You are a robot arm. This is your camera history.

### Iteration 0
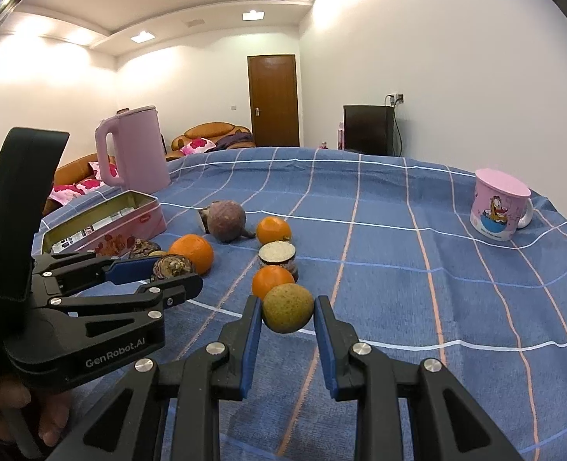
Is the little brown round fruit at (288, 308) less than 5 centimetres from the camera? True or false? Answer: false

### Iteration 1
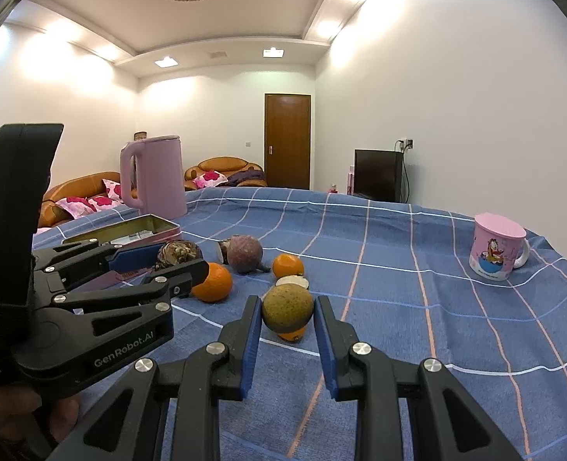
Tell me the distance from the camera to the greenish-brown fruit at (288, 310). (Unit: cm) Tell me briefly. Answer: 10.4 centimetres or so.
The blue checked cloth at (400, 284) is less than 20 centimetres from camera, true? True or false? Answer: false
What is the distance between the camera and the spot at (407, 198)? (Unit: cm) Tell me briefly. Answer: It's 161.8 centimetres away.
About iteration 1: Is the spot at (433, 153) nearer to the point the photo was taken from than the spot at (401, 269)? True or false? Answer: false
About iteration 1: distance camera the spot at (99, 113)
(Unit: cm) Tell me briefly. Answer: I'd say 259.3 centimetres.
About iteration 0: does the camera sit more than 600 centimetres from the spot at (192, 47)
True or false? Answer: false
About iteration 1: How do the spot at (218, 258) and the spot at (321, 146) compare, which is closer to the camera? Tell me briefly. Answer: The spot at (218, 258) sits closer.
